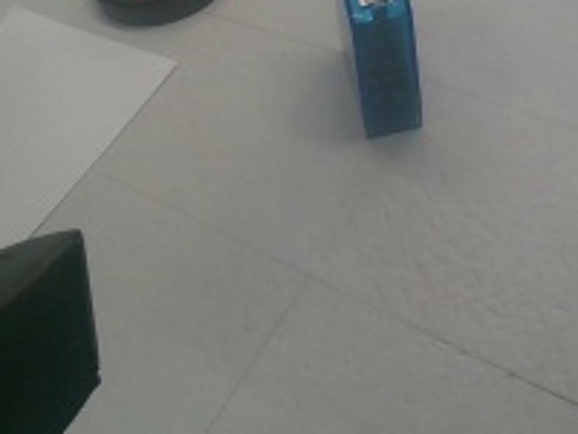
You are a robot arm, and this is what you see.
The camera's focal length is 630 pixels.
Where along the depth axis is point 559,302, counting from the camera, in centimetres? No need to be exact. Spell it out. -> Eighteen centimetres.
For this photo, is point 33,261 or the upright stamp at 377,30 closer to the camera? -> Point 33,261.
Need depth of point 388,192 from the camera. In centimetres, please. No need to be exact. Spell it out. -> Twenty-two centimetres.
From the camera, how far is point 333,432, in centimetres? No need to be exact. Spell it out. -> Eighteen centimetres.
